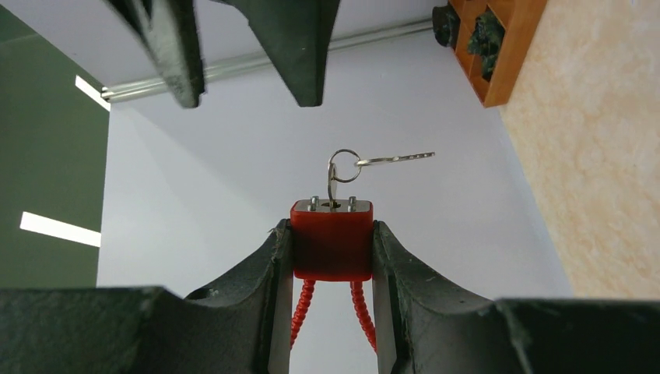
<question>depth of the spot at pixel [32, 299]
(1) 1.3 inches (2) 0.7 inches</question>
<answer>(1) 1.3 inches</answer>
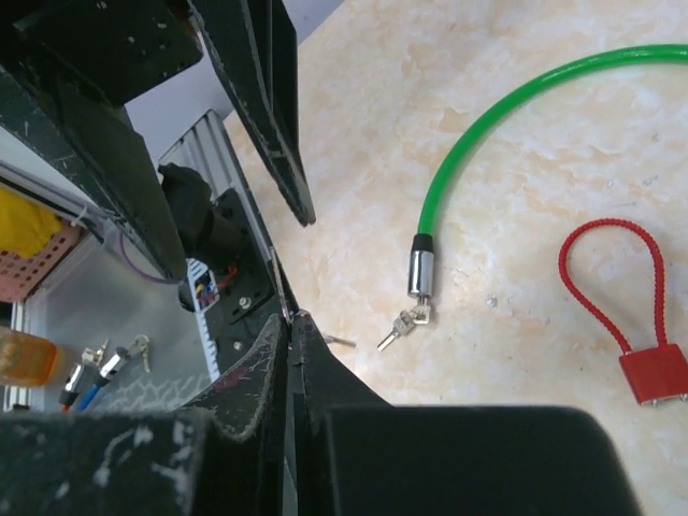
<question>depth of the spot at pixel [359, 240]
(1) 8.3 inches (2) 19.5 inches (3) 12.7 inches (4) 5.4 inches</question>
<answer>(2) 19.5 inches</answer>
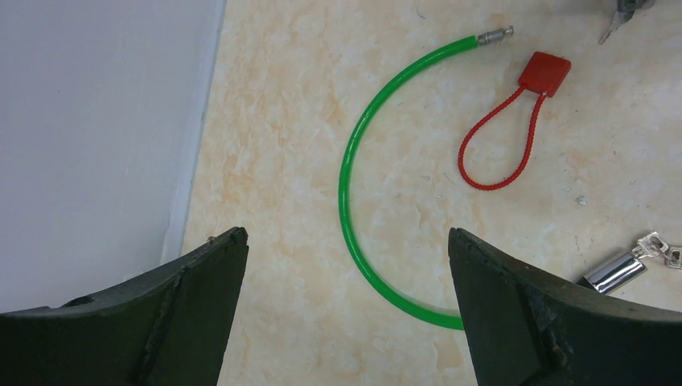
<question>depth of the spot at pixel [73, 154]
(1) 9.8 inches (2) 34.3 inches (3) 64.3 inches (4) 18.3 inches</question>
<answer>(4) 18.3 inches</answer>
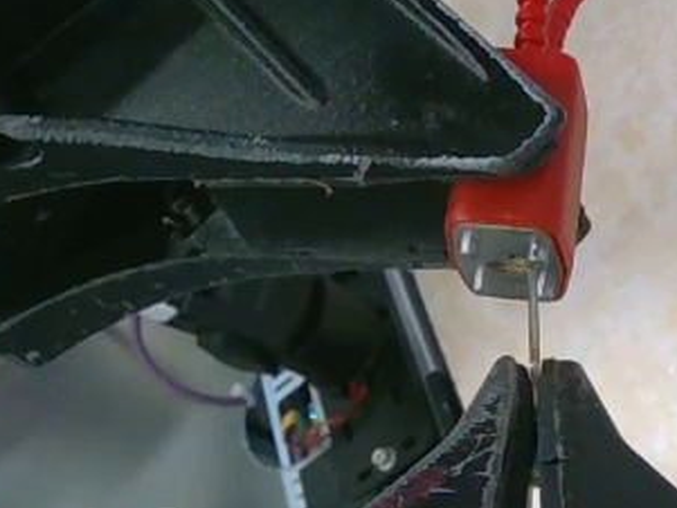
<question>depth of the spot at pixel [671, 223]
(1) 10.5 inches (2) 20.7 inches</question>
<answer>(2) 20.7 inches</answer>
